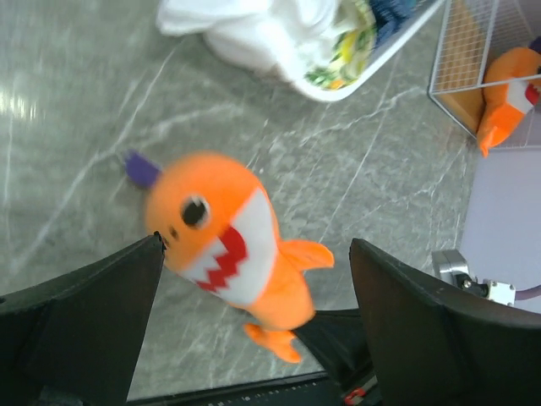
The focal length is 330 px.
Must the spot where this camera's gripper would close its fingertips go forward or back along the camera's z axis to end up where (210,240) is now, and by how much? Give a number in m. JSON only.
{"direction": "forward", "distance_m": 0.094}

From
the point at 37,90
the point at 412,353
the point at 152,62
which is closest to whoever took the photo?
the point at 412,353

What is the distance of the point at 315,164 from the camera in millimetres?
436

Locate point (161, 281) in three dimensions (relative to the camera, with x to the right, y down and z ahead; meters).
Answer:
(-0.106, 0.075, 0.325)

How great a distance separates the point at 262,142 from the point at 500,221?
64.3cm

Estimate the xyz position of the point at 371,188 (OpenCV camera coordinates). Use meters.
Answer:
(0.159, -0.026, 0.515)

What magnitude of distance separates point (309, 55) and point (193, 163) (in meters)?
0.141

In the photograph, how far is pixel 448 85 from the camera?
23.90 inches

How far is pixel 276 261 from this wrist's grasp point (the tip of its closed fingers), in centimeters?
12.4

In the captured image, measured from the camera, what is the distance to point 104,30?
0.886 feet

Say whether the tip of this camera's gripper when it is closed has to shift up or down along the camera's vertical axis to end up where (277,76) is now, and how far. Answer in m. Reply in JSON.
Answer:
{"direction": "up", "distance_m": 0.130}

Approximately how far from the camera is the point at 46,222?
261 millimetres

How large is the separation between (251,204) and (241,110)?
148 millimetres

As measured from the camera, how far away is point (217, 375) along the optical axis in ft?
1.241

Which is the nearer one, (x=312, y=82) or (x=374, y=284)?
(x=374, y=284)

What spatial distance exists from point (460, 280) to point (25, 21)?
15.30 inches

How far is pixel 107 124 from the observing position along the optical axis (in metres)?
0.280

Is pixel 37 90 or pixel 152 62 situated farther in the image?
pixel 152 62

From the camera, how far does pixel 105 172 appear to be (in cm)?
28.3

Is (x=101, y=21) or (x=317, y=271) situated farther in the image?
(x=317, y=271)

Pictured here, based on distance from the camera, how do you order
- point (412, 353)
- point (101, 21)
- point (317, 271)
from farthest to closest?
point (317, 271) → point (101, 21) → point (412, 353)

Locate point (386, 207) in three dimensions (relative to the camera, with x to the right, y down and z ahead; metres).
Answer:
(0.194, 0.004, 0.546)

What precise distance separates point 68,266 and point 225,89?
0.221 metres

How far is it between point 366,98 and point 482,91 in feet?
1.266

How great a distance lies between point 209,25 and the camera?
0.250 metres

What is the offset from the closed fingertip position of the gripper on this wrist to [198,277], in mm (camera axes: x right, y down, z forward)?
(-48, 37, 103)

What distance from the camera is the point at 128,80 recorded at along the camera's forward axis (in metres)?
0.286
